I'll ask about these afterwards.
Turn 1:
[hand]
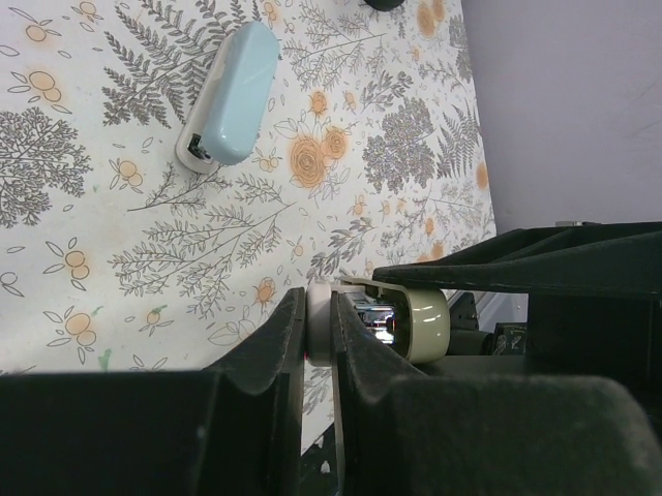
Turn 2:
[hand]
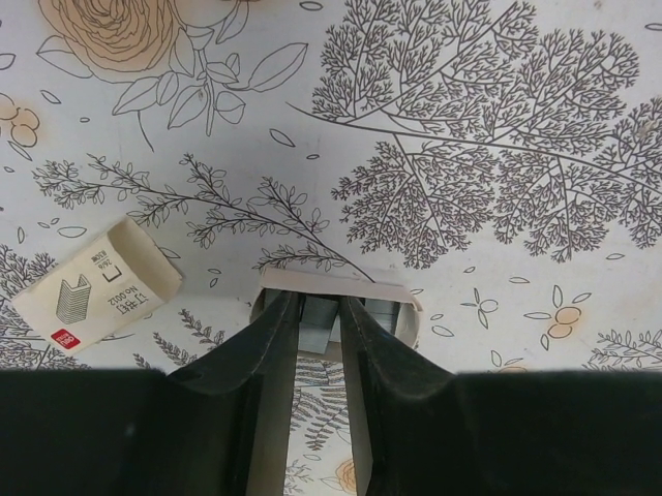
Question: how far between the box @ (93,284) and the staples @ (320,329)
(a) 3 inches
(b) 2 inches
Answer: a

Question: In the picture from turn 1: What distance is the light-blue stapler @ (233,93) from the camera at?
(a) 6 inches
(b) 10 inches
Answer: b

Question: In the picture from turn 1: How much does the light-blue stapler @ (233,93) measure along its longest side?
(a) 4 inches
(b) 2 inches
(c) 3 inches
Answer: a

